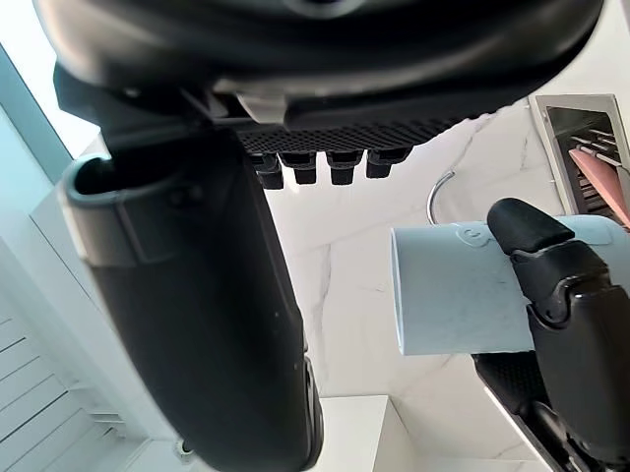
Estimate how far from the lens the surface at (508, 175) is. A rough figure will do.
0.85 meters
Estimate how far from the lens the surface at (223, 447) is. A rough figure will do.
0.07 meters
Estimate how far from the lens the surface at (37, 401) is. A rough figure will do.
1.54 meters
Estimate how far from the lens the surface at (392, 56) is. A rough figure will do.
0.04 meters
